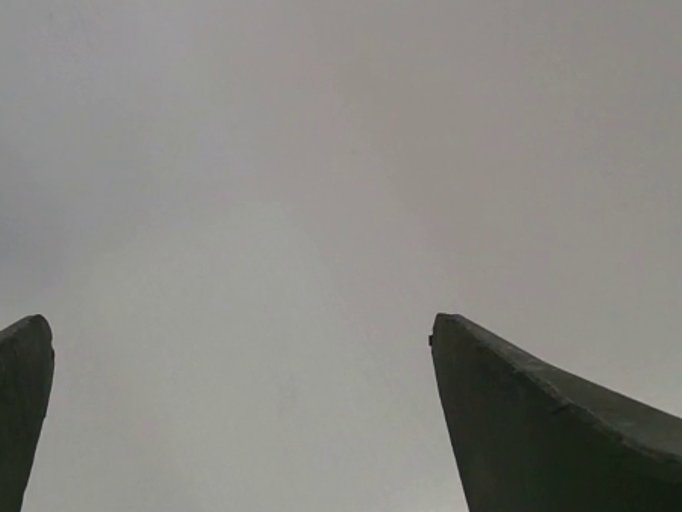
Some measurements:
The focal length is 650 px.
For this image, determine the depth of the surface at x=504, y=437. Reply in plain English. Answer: The camera is 11 centimetres from the surface at x=504, y=437.
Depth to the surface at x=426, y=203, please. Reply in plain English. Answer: I'd estimate 32 centimetres.
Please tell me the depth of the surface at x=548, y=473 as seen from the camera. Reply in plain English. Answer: Looks like 10 centimetres.
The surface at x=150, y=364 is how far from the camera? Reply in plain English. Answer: Estimated at 28 centimetres.
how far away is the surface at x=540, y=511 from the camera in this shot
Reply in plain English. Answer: Close to 10 centimetres.
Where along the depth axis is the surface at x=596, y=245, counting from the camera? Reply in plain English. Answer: That's 33 centimetres.
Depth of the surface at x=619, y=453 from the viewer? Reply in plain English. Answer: It's roughly 8 centimetres from the lens.
